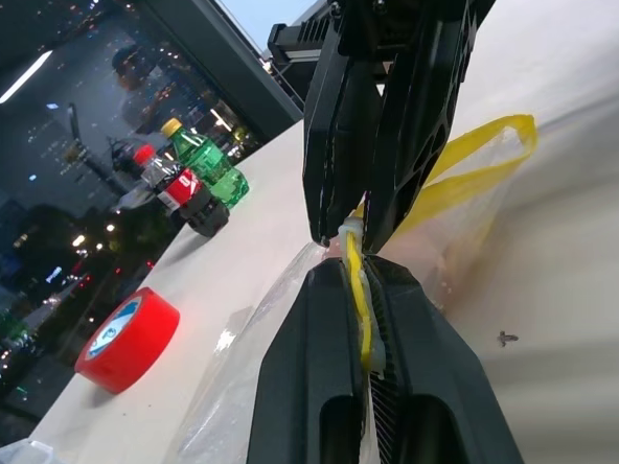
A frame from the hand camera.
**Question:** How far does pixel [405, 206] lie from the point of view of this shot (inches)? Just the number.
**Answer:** 4.7

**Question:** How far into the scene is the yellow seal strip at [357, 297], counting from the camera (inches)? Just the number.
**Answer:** 3.1

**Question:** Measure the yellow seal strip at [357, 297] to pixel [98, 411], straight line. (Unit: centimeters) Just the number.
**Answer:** 46.0

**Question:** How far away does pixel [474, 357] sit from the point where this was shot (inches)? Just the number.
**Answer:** 2.6

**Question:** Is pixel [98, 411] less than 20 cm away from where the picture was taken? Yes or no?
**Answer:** no

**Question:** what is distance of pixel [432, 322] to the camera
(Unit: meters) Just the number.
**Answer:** 0.070

